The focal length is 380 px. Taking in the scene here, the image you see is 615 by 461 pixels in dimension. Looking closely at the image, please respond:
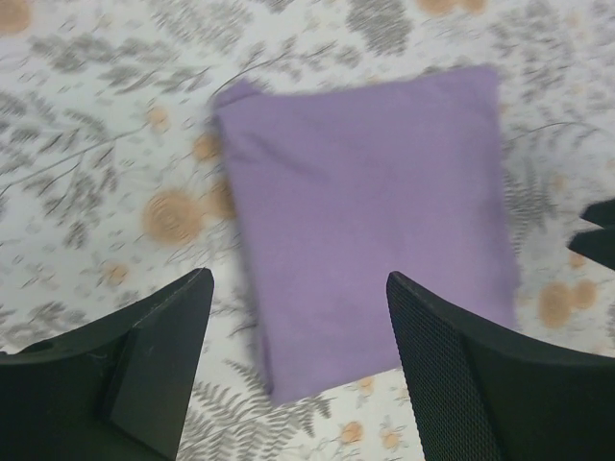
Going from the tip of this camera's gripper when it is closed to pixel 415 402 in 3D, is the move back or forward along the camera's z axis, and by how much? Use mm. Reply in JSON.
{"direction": "back", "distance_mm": 37}

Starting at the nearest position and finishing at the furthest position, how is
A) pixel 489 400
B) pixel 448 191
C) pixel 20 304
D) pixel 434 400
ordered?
pixel 489 400, pixel 434 400, pixel 20 304, pixel 448 191

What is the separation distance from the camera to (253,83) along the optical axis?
0.275 metres

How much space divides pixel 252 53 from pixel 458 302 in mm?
267

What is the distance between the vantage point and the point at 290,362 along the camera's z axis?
0.275 meters

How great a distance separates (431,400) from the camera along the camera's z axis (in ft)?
0.321

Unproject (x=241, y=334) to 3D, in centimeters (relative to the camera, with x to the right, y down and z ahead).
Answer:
(-4.3, 7.4, 27.7)

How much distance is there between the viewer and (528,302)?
1.178ft

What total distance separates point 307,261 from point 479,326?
19.9 centimetres

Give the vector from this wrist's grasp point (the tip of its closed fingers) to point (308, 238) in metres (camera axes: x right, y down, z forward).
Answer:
(0.008, -0.014, 0.136)

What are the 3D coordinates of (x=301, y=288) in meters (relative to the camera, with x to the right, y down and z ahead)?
(0.001, 0.041, 0.282)

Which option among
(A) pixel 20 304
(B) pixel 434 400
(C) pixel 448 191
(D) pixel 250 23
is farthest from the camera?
(C) pixel 448 191

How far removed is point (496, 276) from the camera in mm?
345

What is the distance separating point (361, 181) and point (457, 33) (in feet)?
0.537

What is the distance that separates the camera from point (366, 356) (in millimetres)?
297

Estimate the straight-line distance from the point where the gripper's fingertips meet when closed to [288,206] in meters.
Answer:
0.135

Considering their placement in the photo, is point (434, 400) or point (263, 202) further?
point (263, 202)

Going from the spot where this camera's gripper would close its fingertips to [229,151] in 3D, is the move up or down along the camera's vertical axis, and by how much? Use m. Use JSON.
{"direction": "up", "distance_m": 0.074}

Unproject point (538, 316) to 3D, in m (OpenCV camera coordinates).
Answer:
(0.232, 0.080, 0.363)

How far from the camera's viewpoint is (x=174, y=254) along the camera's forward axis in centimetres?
26.2

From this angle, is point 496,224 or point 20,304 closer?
point 20,304

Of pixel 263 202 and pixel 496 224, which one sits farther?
pixel 496 224

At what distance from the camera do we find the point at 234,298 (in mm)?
275

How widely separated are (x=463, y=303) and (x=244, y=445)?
21.7 cm

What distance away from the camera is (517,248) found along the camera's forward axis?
1.158ft

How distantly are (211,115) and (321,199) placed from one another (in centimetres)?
10.0

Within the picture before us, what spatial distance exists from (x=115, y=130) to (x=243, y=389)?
203 millimetres
